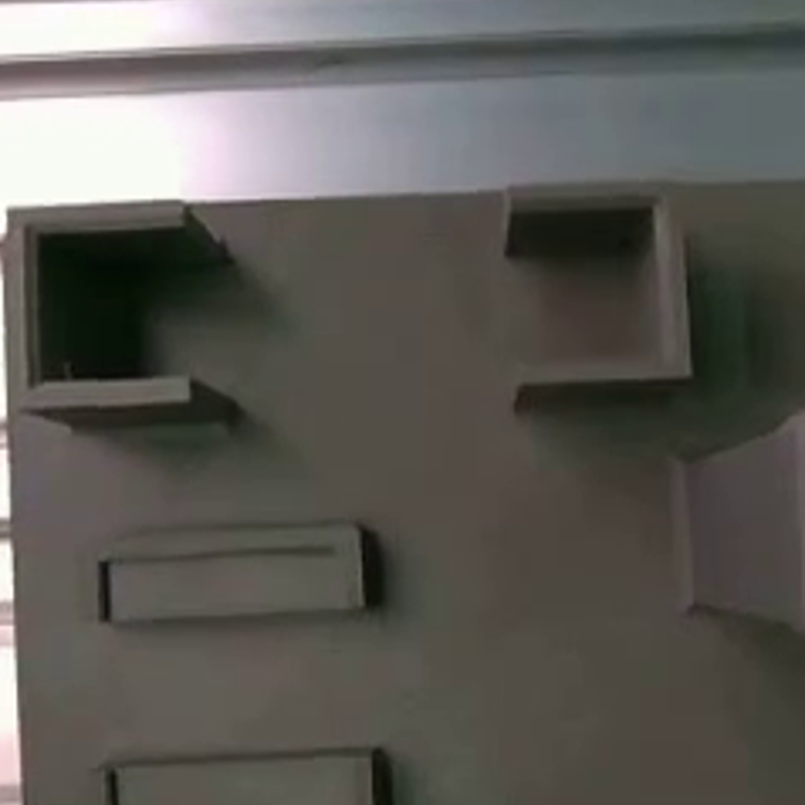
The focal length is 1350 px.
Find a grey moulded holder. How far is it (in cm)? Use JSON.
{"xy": [593, 292], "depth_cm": 28.7}
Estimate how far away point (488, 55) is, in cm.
29.8
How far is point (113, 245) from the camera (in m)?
0.259
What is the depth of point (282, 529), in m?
0.275
